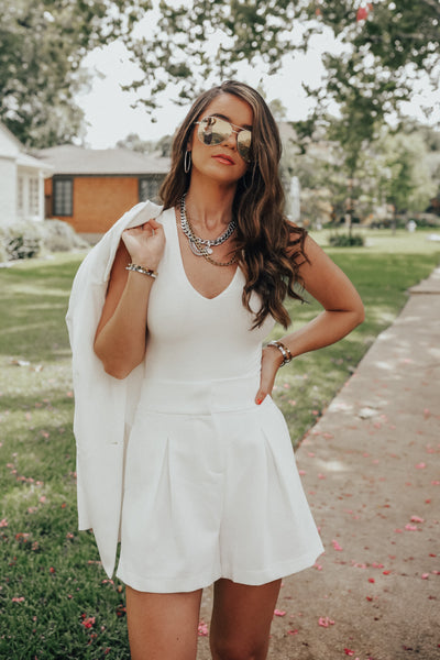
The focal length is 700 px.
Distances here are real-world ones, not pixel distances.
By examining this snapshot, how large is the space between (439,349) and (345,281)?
7.99 meters

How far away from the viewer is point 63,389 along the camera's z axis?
288 inches

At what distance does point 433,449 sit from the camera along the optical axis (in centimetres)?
581

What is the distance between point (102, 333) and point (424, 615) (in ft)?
7.60

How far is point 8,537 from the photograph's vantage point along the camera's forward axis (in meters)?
4.04

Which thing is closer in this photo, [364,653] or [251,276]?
[251,276]

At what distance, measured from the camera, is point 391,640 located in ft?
10.4

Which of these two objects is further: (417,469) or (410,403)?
(410,403)

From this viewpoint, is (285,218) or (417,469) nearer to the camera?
(285,218)

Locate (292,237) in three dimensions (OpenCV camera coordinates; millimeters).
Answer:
(241, -311, 2355)

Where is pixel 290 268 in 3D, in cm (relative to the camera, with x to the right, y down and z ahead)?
(23, -20, 229)

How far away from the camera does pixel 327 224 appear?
45.2 m

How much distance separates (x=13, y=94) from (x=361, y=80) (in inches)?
1626

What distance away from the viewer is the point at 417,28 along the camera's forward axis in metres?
7.85

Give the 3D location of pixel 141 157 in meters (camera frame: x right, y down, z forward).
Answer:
(-3.90, -8.55, 34.97)

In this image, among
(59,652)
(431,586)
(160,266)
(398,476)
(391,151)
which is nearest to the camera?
(160,266)

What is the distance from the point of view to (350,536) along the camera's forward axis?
13.8ft

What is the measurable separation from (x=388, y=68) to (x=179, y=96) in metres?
3.30

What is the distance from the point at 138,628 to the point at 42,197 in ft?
96.7

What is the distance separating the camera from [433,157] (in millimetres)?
71812

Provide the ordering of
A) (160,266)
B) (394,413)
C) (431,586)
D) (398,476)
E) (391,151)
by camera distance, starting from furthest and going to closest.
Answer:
(391,151), (394,413), (398,476), (431,586), (160,266)

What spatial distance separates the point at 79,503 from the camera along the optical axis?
224cm

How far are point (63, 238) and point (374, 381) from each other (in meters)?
20.7
